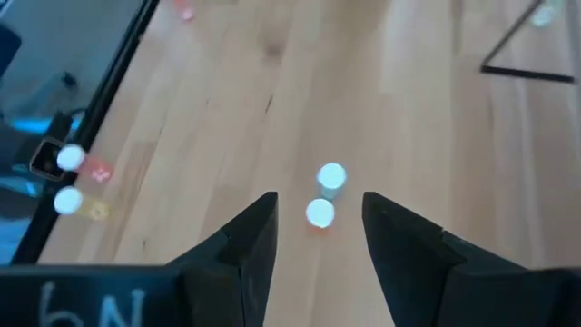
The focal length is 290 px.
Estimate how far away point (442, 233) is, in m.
0.073
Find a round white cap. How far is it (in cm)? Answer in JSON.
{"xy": [69, 195], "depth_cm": 30.6}
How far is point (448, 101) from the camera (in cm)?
38.4
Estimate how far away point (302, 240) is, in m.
0.330
